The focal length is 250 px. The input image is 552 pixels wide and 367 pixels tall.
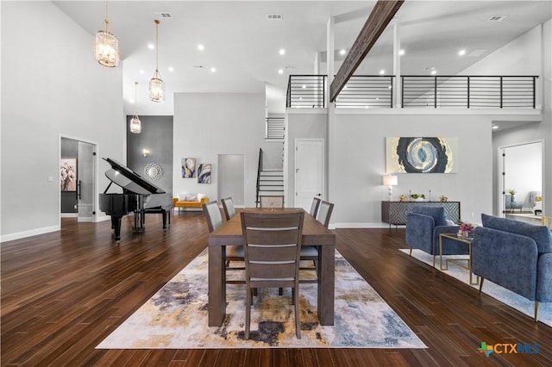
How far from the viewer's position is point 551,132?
6035mm

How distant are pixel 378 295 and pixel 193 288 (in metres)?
2.02

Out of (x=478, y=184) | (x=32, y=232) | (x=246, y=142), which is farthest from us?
(x=246, y=142)

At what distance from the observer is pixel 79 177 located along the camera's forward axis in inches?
294

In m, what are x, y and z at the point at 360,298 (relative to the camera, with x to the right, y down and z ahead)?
(0.87, 1.19, 2.57)

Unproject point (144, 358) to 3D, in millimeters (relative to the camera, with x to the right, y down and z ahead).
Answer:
(-877, 1171, 1667)

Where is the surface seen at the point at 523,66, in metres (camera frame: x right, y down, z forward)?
(6.64, -3.14, 6.72)

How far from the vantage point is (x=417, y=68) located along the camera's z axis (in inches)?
341

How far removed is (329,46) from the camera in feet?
20.3

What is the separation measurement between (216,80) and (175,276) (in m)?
8.11

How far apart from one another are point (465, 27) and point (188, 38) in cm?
717

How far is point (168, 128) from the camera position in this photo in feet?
41.4

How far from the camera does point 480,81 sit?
7.99m

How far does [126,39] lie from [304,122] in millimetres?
5372

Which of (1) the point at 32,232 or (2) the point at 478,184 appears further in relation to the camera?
(2) the point at 478,184

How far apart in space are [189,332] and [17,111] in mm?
5935

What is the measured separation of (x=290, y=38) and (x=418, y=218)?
18.5ft

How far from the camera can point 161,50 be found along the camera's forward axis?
24.1ft

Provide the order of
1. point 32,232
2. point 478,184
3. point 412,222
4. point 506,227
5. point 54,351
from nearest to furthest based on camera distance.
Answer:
point 54,351, point 506,227, point 412,222, point 32,232, point 478,184

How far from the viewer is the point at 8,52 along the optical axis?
15.6 ft

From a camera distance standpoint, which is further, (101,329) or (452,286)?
(452,286)

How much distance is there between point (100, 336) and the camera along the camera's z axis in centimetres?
191

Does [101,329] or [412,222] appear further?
[412,222]
